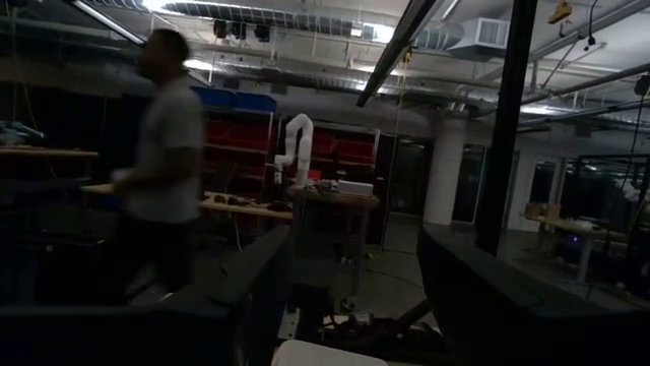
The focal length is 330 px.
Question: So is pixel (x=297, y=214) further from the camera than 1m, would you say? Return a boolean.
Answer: true

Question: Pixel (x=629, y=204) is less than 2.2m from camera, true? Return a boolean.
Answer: false

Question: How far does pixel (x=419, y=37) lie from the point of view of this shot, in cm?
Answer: 351.8cm

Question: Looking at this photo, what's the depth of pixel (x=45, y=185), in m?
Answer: 2.948m

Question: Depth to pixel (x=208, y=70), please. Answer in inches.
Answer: 185.5in

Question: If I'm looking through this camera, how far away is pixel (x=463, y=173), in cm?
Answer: 536.2cm

